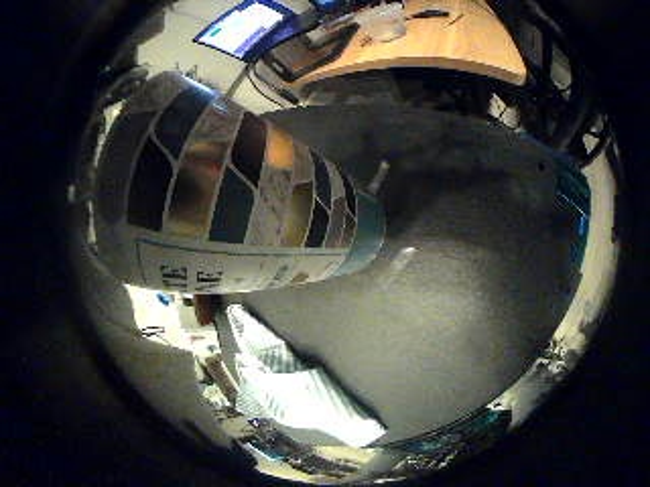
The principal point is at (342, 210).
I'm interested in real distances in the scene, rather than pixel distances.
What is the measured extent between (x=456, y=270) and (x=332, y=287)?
135 millimetres

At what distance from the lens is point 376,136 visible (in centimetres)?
18.0

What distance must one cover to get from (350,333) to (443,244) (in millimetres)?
143

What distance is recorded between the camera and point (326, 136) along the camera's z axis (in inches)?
9.08

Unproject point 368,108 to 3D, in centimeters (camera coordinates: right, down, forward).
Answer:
(3.4, -14.2, 19.7)

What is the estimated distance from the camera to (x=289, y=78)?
407 mm

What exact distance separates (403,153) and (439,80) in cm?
68.7

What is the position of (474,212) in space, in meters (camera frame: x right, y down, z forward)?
(0.115, 0.005, 0.109)

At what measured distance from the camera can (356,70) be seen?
27.9 cm

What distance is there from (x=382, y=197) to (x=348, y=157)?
0.251 feet

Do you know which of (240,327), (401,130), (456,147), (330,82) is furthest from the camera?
(330,82)

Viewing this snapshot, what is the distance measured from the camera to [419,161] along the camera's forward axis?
5.74 inches

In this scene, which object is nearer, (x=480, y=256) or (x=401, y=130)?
(x=480, y=256)

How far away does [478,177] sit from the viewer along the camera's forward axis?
0.364 feet

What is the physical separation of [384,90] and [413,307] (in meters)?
0.604

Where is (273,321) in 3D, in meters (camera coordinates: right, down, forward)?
(-0.129, 0.207, 0.214)

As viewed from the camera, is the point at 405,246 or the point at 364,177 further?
the point at 364,177

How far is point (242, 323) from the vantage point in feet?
0.811

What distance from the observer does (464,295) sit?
0.322 feet

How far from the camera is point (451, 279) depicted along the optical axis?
10.8 cm

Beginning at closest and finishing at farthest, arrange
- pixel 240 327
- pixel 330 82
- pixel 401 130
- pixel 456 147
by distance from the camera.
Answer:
pixel 456 147 → pixel 401 130 → pixel 240 327 → pixel 330 82

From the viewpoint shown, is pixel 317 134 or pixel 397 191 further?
pixel 317 134

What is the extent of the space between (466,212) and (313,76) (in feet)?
1.649
